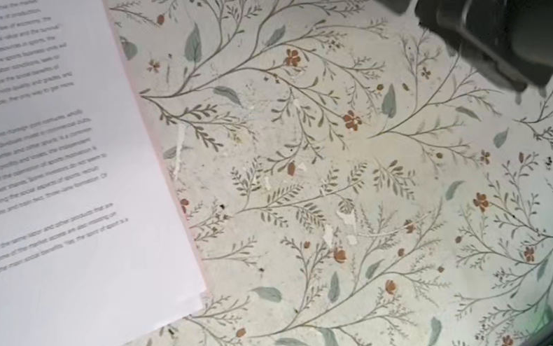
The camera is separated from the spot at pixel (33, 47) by 32 cm.
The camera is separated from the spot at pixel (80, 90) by 33 cm.
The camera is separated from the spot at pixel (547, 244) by 52 cm.
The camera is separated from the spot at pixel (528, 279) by 50 cm.
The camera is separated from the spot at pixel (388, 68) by 47 cm.
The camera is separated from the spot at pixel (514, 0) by 22 cm.
